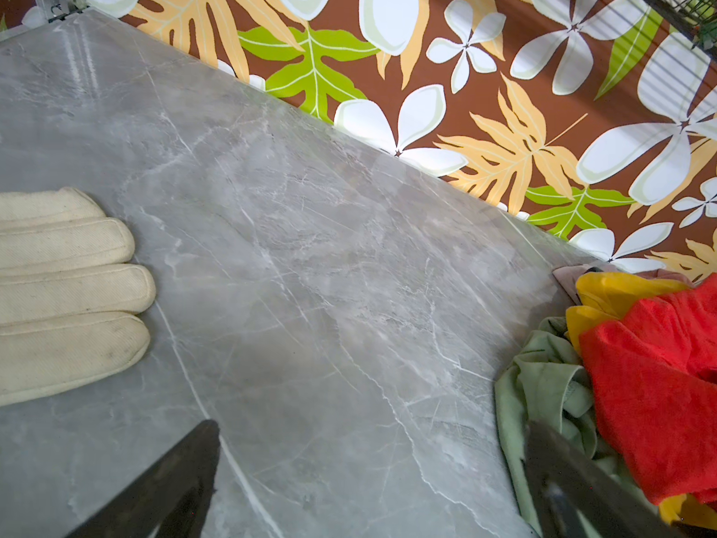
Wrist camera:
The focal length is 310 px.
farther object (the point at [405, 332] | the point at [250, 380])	the point at [405, 332]
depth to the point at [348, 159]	42.6 cm
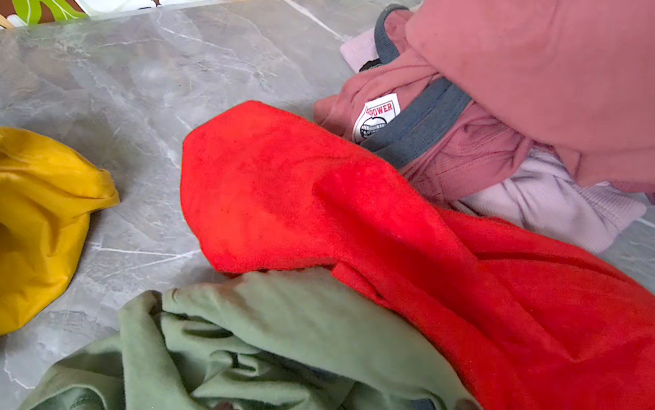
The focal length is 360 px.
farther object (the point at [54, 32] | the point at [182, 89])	the point at [54, 32]
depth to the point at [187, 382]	18.9 cm
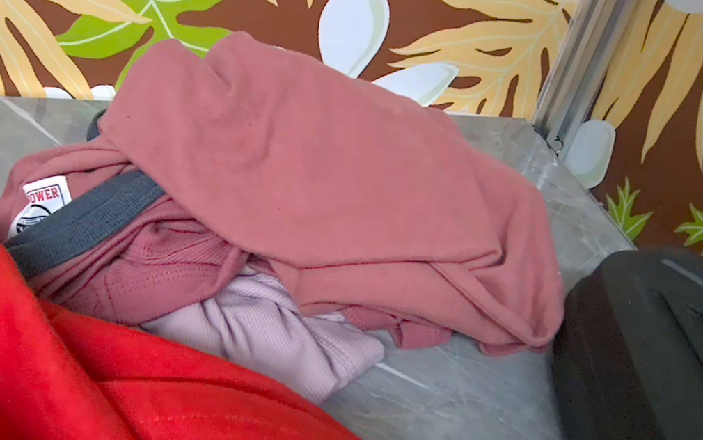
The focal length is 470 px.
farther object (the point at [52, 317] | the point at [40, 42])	the point at [40, 42]
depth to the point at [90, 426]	12.0 cm
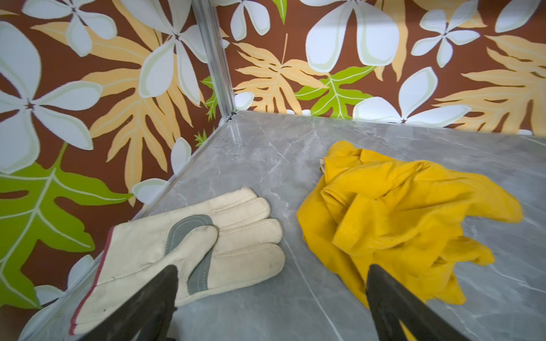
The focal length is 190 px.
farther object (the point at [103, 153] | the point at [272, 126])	the point at [272, 126]
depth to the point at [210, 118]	54.6 cm
